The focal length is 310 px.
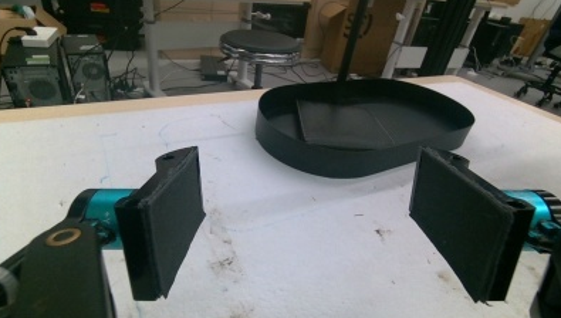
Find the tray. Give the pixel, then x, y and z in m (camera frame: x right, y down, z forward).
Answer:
(362, 159), at (0.075, 0.001, 0.282)

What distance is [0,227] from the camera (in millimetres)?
193

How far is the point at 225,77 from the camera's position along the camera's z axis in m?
2.161

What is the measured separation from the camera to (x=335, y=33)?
260.5 centimetres

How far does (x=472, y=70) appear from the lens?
3537 millimetres

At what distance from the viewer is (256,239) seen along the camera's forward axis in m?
0.215

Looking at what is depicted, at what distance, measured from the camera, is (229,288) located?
181 mm

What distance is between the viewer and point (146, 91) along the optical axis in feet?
5.702

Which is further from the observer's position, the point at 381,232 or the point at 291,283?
the point at 381,232

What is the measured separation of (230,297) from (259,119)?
0.182 meters

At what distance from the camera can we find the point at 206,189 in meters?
0.251

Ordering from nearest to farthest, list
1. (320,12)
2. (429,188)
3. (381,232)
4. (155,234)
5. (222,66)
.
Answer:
(155,234)
(429,188)
(381,232)
(222,66)
(320,12)

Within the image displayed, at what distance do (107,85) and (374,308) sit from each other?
1.564m

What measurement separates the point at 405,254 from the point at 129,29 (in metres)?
2.546

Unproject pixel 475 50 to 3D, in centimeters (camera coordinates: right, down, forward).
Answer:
(223.4, -124.7, 353.5)

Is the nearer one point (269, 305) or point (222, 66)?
point (269, 305)

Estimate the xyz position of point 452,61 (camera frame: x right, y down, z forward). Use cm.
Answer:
(131.3, -74.3, 235.5)

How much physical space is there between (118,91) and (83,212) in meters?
1.895
